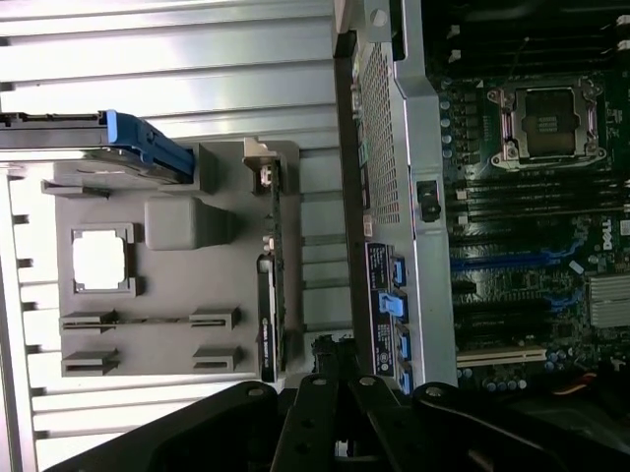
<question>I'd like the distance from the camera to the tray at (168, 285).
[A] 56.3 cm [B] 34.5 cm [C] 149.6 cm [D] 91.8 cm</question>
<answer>B</answer>
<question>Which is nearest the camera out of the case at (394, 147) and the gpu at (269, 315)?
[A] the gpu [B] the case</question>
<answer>B</answer>
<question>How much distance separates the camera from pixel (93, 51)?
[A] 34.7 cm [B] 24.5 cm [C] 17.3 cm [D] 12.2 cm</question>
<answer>A</answer>
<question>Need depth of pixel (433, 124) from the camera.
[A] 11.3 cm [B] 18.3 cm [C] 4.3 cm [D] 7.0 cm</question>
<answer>B</answer>
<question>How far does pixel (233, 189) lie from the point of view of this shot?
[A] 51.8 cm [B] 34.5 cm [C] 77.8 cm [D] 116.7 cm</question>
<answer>B</answer>
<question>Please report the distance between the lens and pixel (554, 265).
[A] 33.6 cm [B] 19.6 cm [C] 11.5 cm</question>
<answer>A</answer>
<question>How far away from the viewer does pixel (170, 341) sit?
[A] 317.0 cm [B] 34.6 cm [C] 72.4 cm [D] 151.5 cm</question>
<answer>B</answer>
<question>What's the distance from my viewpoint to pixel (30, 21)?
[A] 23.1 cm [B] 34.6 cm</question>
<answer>B</answer>
